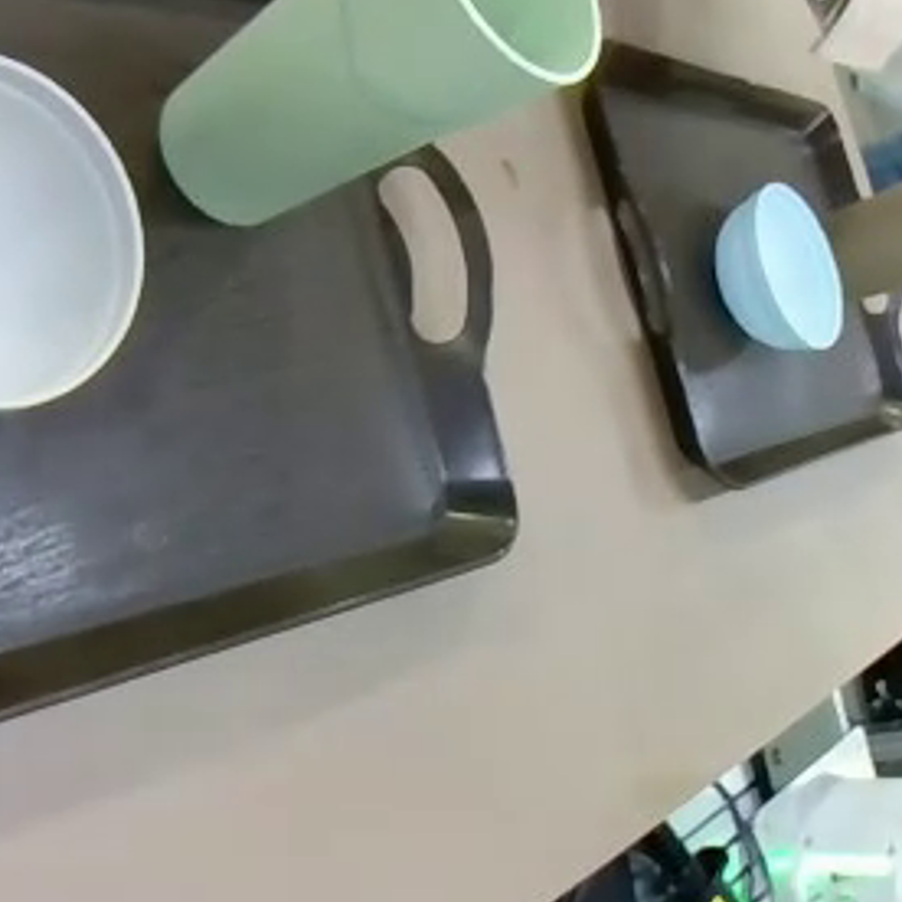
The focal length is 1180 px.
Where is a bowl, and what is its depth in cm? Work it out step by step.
Pixel: (776, 269)
Edge pixels: (751, 197), (802, 349)
Apparent size = sqrt((802 - 751)**2 + (349 - 197)**2) = 160 px
Physical size ~ 11.3 cm
Distance from the camera = focal length * physical size / apparent size = 1180 * 11.3 / 160 = 83.3 cm
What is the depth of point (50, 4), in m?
0.411
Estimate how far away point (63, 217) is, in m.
0.369
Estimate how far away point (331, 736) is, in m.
0.503
